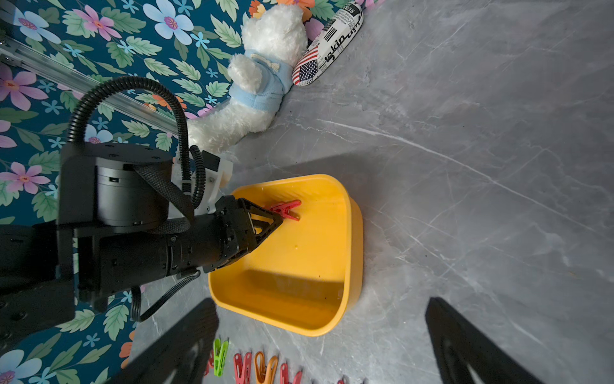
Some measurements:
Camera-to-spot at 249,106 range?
Approx. 38.7 cm.
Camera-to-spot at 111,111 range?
Approx. 59.5 cm.
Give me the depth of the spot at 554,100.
Approx. 21.1 cm.
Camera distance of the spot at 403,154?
Approx. 28.1 cm.
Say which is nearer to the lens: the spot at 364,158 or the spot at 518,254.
The spot at 518,254.
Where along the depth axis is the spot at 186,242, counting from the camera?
Approx. 19.9 cm.
